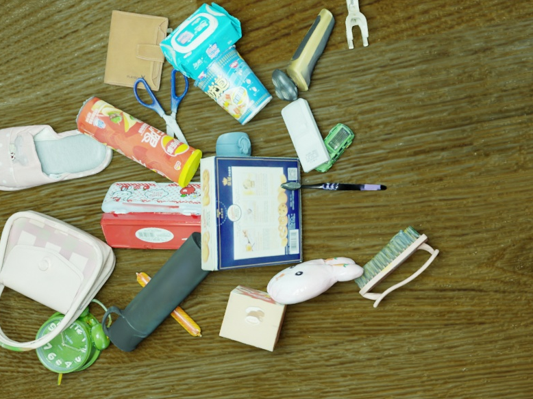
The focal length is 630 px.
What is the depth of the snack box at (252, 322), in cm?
107.0
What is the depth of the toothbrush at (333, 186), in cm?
105.7
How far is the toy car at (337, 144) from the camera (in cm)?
107.7
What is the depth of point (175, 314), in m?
1.117
